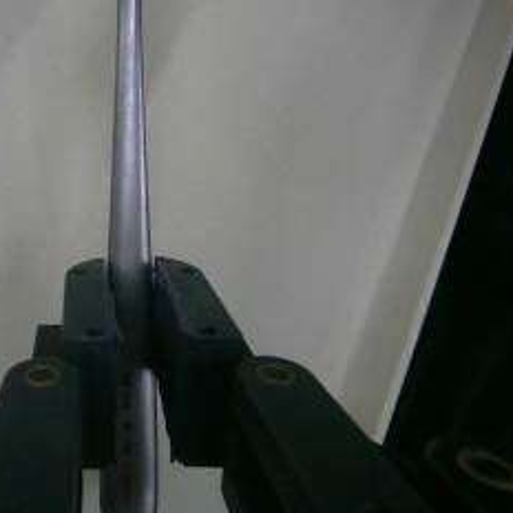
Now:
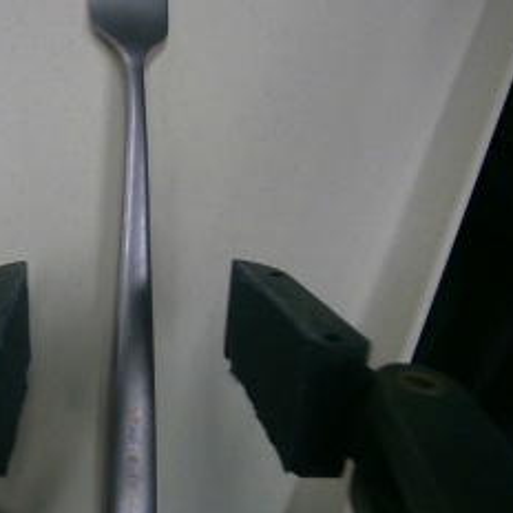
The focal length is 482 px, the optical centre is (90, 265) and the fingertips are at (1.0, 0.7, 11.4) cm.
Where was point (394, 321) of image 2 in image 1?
[389, 341]
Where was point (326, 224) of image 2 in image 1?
[326, 252]
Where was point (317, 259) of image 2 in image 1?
[318, 284]
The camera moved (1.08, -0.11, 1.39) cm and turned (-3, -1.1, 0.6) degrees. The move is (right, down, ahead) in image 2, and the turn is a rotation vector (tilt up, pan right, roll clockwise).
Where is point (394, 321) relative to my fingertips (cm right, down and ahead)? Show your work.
In image 1: (389, 341)
Lens distortion: small
With the camera's turn undone = (389, 341) rotated by (3, 1.1, -0.6) degrees = (401, 313)
Shift in y = 313 - 321 = -8 px, too small to triangulate
Depth by eye ~ 13.3 cm
Right of the camera = (x - centre x) * depth / focal length = (394 - 90) * 13.3 / 482 = 8.4 cm
Down from the camera = (y - centre y) * depth / focal length = (321 - 265) * 13.3 / 482 = 1.5 cm
Offset = (right, down, depth) - fingertips = (8.4, 1.5, 13.3) - (1.0, 0.7, 11.4) = (7.4, 0.8, 1.9) cm
Between the fingers? no
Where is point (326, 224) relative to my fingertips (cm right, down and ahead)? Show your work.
In image 1: (326, 252)
Lens distortion: small
With the camera's turn undone = (326, 252) rotated by (3, 1.1, -0.6) degrees = (338, 224)
Shift in x = 338 - 326 = 12 px
Pixels from centre = 338 - 90 = 248 px
Depth = (focal length * move right - pixels from centre * move ahead) / shift = (482 * 1.08 - 248 * 1.39) / 12 = (520.56 - 344.72) / 12 = 175.84 / 12 = 14.7 cm
Right of the camera = (x - centre x) * depth / focal length = (326 - 90) * 14.7 / 482 = 7.2 cm
Down from the camera = (y - centre y) * depth / focal length = (224 - 265) * 14.7 / 482 = -1.3 cm
Offset = (right, down, depth) - fingertips = (7.2, -1.3, 14.7) - (1.0, 0.7, 11.4) = (6.2, -2.0, 3.3) cm
Between the fingers? no
